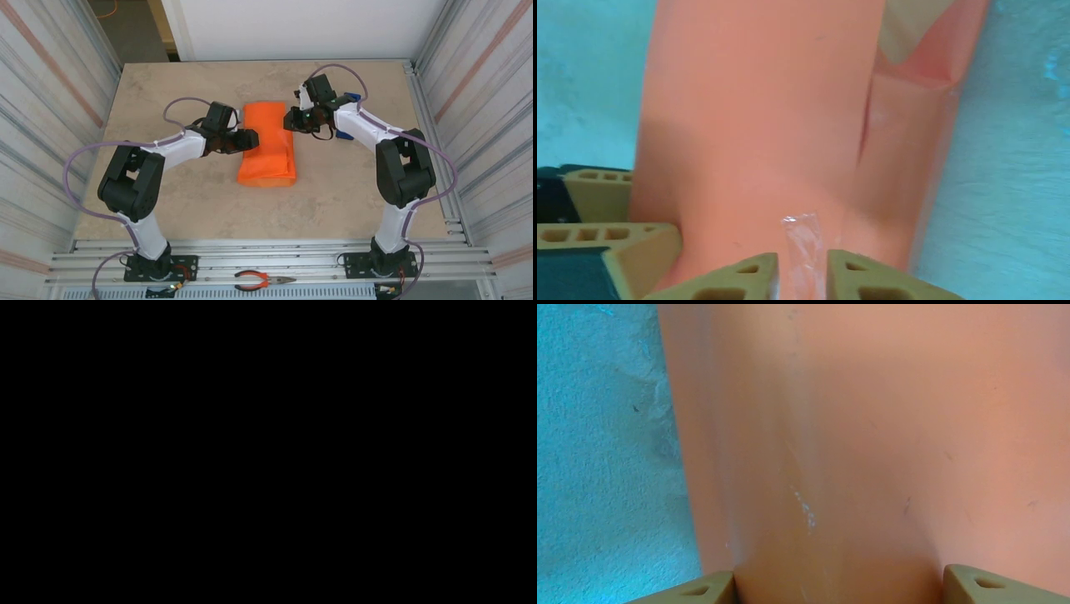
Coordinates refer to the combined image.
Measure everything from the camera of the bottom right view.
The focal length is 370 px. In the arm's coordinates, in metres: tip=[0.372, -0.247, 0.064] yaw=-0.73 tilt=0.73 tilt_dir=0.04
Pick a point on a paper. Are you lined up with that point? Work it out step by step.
Paper: pixel (896, 415)
Going straight down, the gripper lands at: (838, 584)
Offset right in the image: about 0.009 m
Offset up in the image: about 0.043 m
Image right, in the arm's axes = (cos(yaw), sin(yaw)) = (cos(-0.73), sin(-0.73)) = (0.745, -0.667)
Image up, in the arm's axes = (-sin(yaw), cos(yaw)) = (0.667, 0.745)
Move = offset right * image right + offset up * image up = 0.009 * (0.745, -0.667) + 0.043 * (0.667, 0.745) = (0.035, 0.026) m
Target = tip + move = (0.372, -0.247) + (0.035, 0.026) = (0.407, -0.221) m
Distance to move = sqrt(0.035^2 + 0.026^2) = 0.044 m
Lined up (within 0.02 m)? 0.044 >= 0.02, so no
